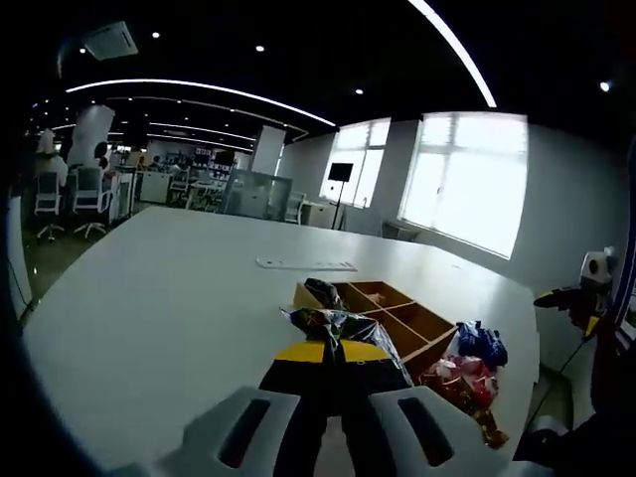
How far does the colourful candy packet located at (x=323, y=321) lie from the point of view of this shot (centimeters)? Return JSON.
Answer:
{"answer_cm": 11.5}
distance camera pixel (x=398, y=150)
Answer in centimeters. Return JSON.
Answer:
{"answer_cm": 297.2}
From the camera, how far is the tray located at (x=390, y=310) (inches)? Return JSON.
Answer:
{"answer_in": 12.5}
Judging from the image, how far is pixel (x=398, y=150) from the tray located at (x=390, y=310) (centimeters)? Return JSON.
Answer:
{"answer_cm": 324.3}
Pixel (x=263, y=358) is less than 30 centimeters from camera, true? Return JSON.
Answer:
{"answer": true}
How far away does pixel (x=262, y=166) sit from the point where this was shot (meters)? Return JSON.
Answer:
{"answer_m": 5.150}
